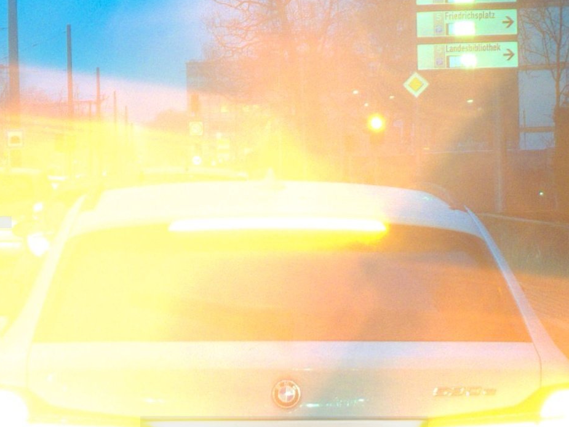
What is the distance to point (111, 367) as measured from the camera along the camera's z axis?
519 cm

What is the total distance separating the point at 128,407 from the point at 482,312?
35.2 inches

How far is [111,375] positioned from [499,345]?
954mm

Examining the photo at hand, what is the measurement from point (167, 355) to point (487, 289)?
0.81 metres

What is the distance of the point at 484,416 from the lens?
5.18 m

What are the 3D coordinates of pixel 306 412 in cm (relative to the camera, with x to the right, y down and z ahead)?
(5, 48, 513)

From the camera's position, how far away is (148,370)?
518cm

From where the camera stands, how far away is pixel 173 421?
518 cm

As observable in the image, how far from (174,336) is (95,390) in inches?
9.3

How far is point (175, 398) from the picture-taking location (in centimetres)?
515

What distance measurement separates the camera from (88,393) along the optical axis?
17.0ft

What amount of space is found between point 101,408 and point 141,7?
1003 mm

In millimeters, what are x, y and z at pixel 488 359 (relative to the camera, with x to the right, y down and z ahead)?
(502, 355, 5195)

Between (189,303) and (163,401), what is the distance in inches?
9.9

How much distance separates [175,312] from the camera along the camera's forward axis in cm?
520

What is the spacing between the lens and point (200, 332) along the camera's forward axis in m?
5.22

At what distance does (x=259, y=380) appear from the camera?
5.18 m

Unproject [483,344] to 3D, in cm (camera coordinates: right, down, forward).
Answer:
(49, 32, 518)
